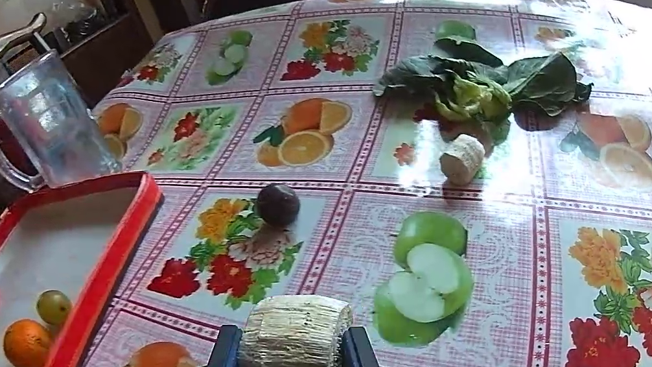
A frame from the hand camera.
Query: Which is closest to the camera between the pale cylindrical chunk seen at column 291, row 333 and the dark round fruit seen at column 277, row 201?
Result: That would be the pale cylindrical chunk.
Query: Teleop here, how wide is the dark round fruit seen at column 277, row 201 so I can set the jaws? Answer in millimetres.
Result: 27 mm wide.
